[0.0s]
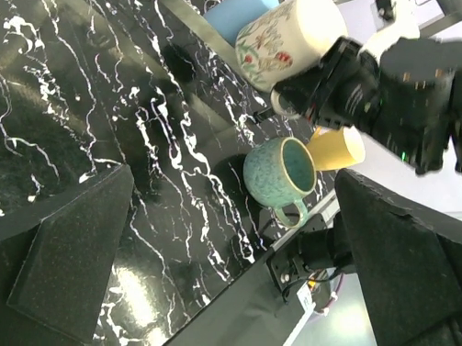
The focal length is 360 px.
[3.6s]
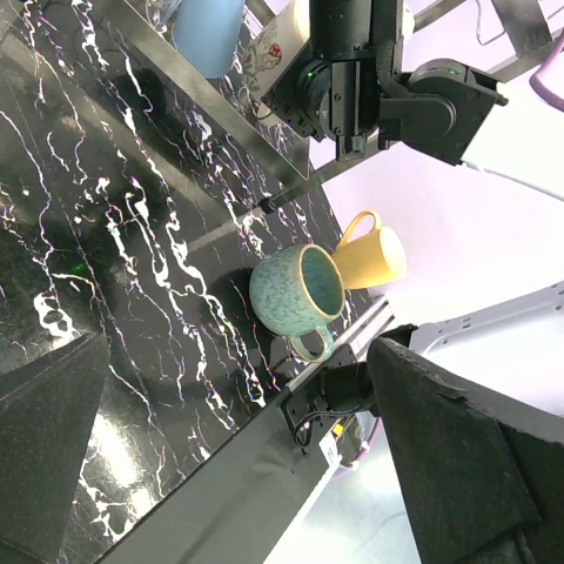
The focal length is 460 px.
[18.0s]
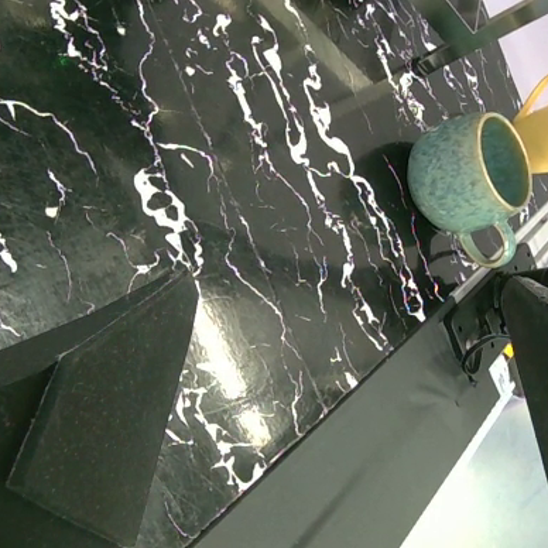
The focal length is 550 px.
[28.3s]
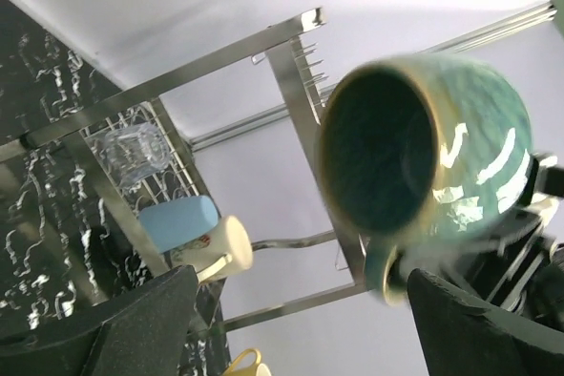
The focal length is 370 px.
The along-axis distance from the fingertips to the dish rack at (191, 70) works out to 353 millimeters.
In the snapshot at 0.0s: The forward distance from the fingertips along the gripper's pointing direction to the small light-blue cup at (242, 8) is 384 millimeters.
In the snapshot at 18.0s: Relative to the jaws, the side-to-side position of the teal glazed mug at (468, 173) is 94 millimeters to the right.
